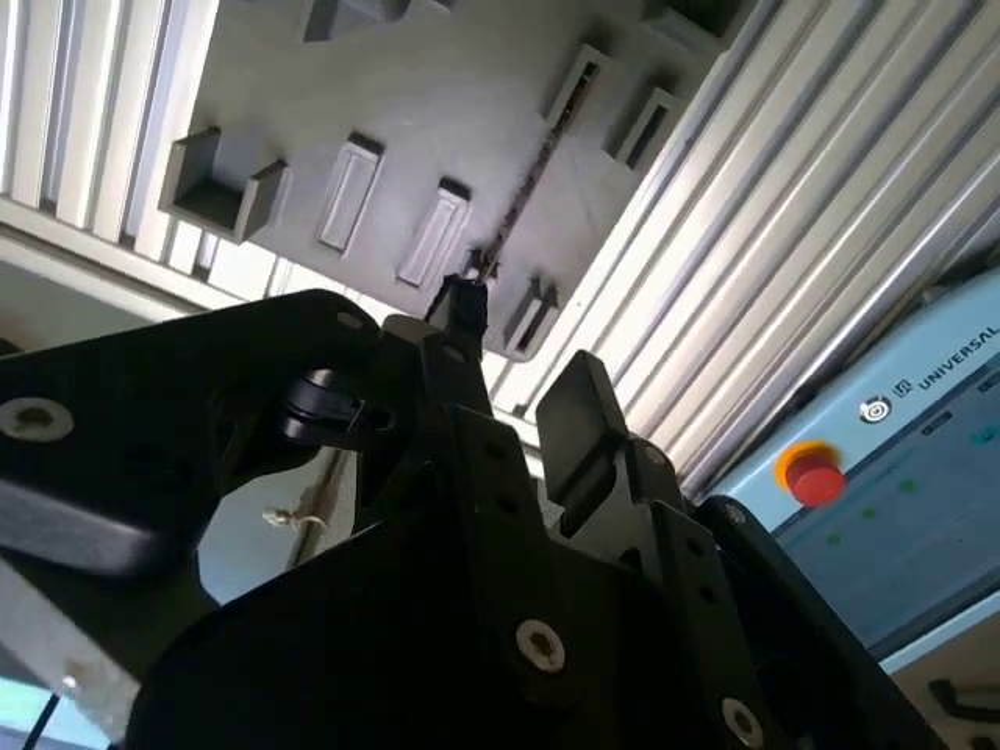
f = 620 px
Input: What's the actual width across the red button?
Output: 0.03m
